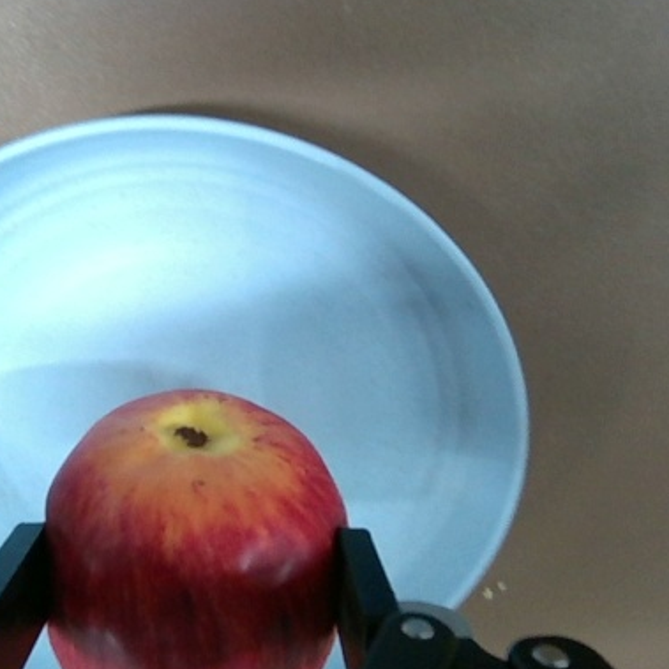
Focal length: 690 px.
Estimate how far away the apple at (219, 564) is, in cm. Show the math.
Actual span ≈ 5.7 cm
Edge pixels: (55, 564), (332, 564)
Span in the image = 332 - 55 = 277 px
Depth = focal length · actual span / span in the image = 690 · 5.7 / 277 = 14.2 cm
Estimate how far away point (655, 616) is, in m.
0.25
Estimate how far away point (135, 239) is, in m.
0.19
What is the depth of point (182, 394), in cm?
15.9
